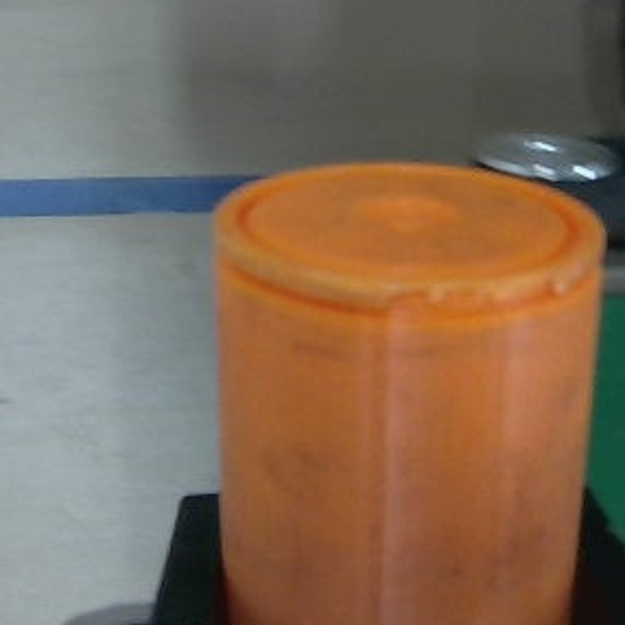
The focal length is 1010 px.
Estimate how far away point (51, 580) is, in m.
0.298
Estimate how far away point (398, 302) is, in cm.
10.8
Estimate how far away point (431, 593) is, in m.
0.114
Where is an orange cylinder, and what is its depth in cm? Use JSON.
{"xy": [411, 304], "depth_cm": 10.8}
